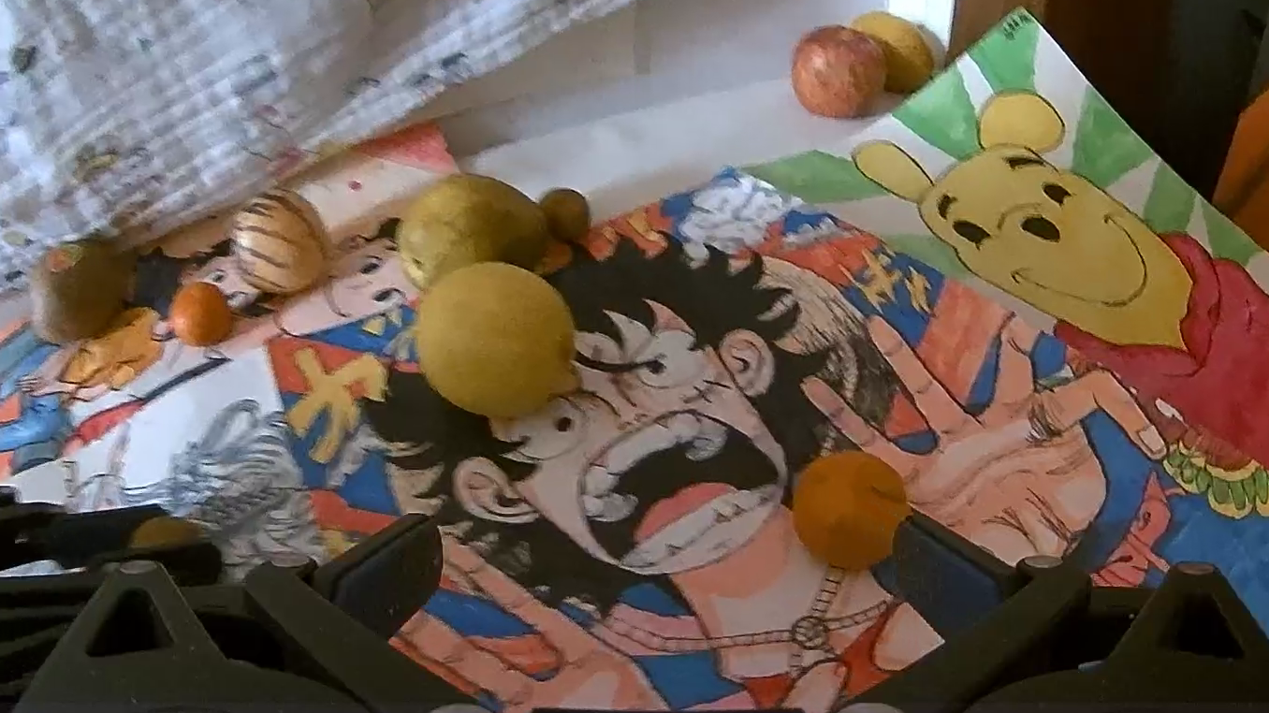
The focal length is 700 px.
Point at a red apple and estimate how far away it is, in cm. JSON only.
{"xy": [838, 70], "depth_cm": 41.4}
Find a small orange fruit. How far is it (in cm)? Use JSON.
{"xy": [849, 506], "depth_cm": 20.1}
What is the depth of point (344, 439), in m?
0.252
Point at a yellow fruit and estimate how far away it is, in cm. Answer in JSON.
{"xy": [894, 48], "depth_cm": 44.0}
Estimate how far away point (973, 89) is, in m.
0.410
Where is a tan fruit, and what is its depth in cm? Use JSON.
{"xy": [162, 531], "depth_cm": 18.8}
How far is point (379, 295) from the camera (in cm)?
32.1
